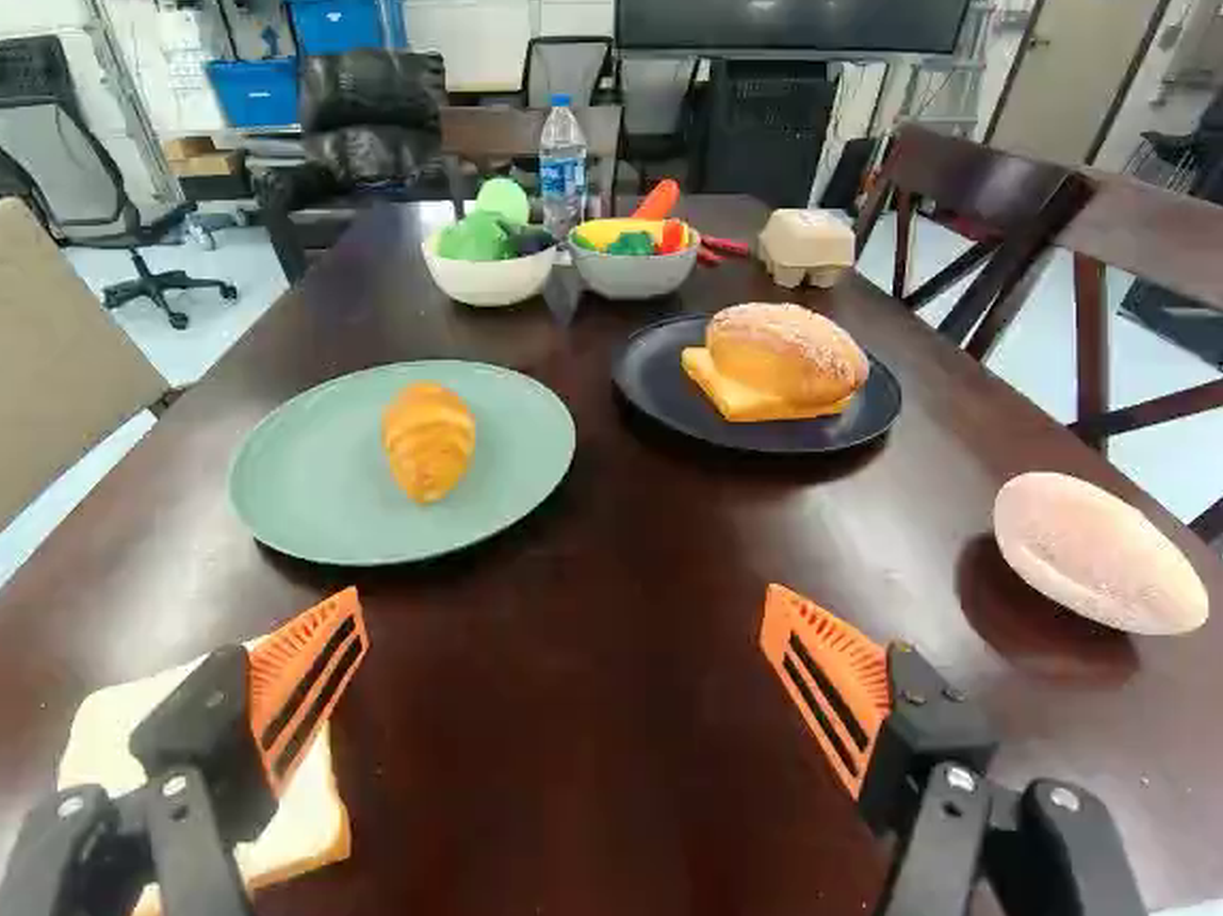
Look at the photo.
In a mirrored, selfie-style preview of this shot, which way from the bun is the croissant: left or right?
right
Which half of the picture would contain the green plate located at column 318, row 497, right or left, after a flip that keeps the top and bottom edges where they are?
right
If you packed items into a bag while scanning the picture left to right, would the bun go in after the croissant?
yes
